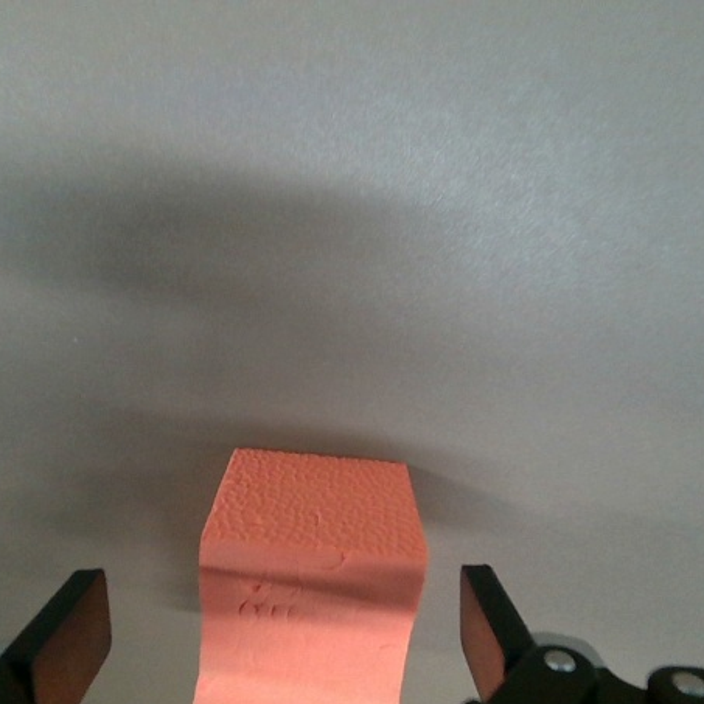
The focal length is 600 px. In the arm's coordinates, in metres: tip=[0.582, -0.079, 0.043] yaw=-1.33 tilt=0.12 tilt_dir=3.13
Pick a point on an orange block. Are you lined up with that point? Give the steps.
Orange block: at (313, 608)
Spot straight below the gripper: (287, 594)
Error right in the picture ≈ 0.007 m
Error up in the picture ≈ 0.004 m
Picture right, in the arm's axes = (cos(yaw), sin(yaw)) = (cos(-1.33), sin(-1.33)) = (0.238, -0.971)
Picture up, in the arm's axes = (-sin(yaw), cos(yaw)) = (0.971, 0.238)
Move = error right · picture right + error up · picture up = 0.007 · (0.238, -0.971) + 0.004 · (0.971, 0.238) = (0.006, -0.006) m
Goal = tip + move = (0.582, -0.079) + (0.006, -0.006) = (0.588, -0.085) m
Length of the move = √(0.006² + (-0.006)²) = 0.008 m
Lined up (within 0.02 m)? 0.008 < 0.02, so yes
